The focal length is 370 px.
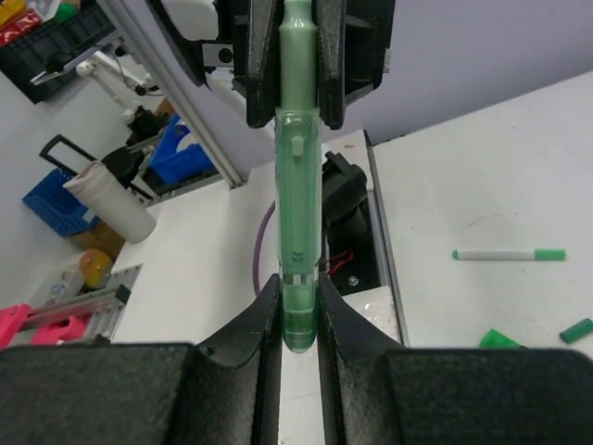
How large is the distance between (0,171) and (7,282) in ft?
2.066

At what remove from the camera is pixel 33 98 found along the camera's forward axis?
2.286 m

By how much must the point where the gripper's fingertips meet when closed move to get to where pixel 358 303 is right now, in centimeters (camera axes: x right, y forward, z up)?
(7.3, 33.4, -8.2)

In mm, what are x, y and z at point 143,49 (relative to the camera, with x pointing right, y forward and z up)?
(-276, 621, 307)

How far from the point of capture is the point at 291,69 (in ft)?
0.286

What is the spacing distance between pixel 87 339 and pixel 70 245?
2044 mm

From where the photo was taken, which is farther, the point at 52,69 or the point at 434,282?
the point at 52,69

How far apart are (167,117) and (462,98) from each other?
1.156 m

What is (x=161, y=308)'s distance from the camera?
650 millimetres

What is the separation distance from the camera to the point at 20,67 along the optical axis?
2.259 m

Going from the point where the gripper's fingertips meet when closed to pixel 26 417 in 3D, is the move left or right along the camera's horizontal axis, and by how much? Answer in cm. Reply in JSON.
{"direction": "left", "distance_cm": 2.2}

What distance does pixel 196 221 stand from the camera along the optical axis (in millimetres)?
796

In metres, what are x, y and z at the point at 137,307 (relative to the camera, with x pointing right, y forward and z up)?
(-0.313, 0.683, -0.149)

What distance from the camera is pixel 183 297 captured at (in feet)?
2.123

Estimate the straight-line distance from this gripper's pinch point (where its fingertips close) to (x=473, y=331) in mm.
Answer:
333

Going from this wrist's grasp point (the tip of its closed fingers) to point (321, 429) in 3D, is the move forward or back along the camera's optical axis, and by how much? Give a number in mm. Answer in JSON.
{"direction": "forward", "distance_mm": 248}

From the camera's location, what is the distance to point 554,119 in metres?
0.569

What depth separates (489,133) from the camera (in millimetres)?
610

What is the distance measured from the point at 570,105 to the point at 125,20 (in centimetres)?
73.3

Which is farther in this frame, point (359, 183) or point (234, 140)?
point (234, 140)

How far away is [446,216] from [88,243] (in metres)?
2.386

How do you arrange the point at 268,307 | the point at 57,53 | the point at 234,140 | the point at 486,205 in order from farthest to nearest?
the point at 57,53, the point at 234,140, the point at 486,205, the point at 268,307

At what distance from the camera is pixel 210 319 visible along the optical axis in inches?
22.88

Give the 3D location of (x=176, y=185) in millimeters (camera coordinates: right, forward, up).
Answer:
(-381, 1090, 127)

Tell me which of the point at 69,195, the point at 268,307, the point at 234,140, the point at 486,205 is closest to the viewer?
the point at 268,307

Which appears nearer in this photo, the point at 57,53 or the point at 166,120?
the point at 57,53

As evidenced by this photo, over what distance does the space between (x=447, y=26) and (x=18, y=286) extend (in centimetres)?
243.6
